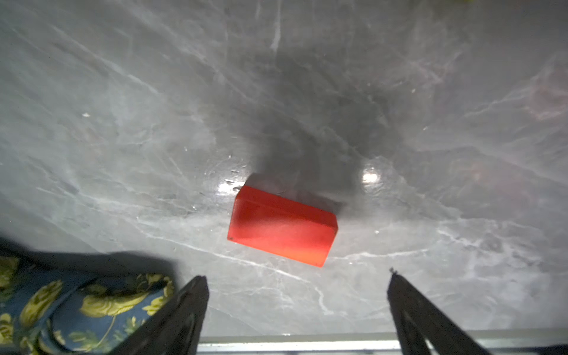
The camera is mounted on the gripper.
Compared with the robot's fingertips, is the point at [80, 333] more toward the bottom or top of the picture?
bottom
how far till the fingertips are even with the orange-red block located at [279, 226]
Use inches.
1.0
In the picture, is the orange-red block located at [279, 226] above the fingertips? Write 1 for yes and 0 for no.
1
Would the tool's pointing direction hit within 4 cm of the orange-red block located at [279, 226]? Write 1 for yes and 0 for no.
1
